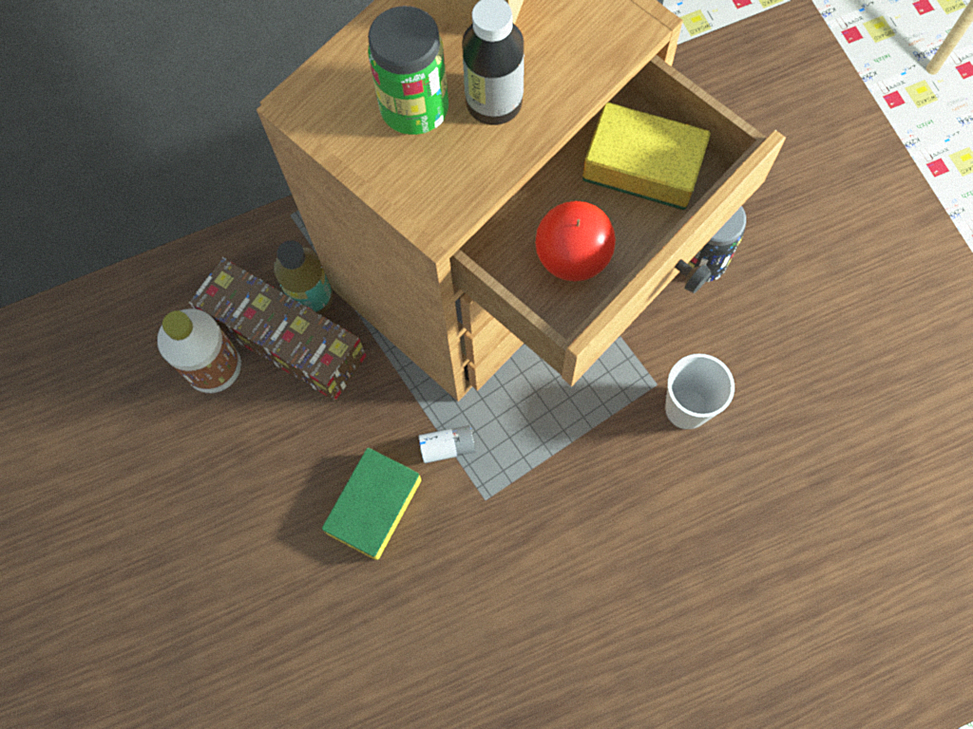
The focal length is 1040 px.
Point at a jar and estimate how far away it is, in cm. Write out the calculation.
Pixel: (409, 69)
Opposite edges: (372, 77), (444, 63)
Span in the image = √((444 - 372)² + (77 - 63)²) = 73 px
Real span ≈ 5.8 cm
Depth = focal length · real span / span in the image = 1040 · 5.8 / 73 = 82.6 cm
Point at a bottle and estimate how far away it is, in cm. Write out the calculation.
Pixel: (493, 64)
Opposite edges: (463, 62), (523, 62)
Span in the image = 523 - 463 = 60 px
Real span ≈ 4.8 cm
Depth = focal length · real span / span in the image = 1040 · 4.8 / 60 = 83.2 cm
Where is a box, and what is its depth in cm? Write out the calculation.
Pixel: (280, 328)
Opposite edges: (204, 283), (353, 373)
Span in the image = √((353 - 204)² + (373 - 283)²) = 174 px
Real span ≈ 20.6 cm
Depth = focal length · real span / span in the image = 1040 · 20.6 / 174 = 123.1 cm
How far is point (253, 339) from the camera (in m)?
1.206
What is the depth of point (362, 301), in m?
1.211
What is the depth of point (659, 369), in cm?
125.6
